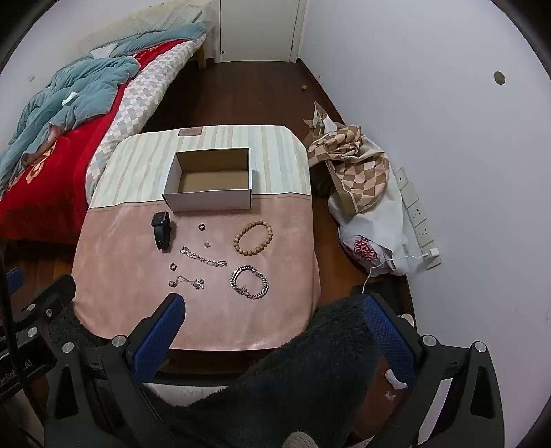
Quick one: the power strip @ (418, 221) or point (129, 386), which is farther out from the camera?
the power strip @ (418, 221)
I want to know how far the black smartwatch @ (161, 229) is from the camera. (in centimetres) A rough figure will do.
Close to 37 centimetres.
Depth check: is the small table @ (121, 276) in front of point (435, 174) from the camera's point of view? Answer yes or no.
Yes
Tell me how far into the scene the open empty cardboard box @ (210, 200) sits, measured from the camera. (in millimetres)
Roughly 418 millimetres.
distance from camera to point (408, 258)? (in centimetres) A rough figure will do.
Somewhere near 80 centimetres.
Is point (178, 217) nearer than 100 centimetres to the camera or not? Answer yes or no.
Yes
